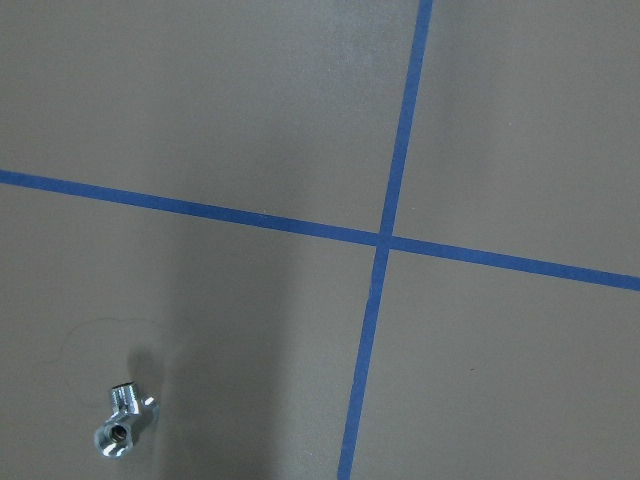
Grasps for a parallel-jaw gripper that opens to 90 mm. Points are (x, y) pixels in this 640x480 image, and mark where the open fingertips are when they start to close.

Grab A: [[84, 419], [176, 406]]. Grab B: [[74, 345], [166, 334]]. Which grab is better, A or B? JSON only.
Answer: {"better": "A", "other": "misses"}

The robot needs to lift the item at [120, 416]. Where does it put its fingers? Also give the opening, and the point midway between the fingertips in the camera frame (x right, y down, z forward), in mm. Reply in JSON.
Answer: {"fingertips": [[98, 419], [157, 401]], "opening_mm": 44, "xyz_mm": [-135, 121, 323]}

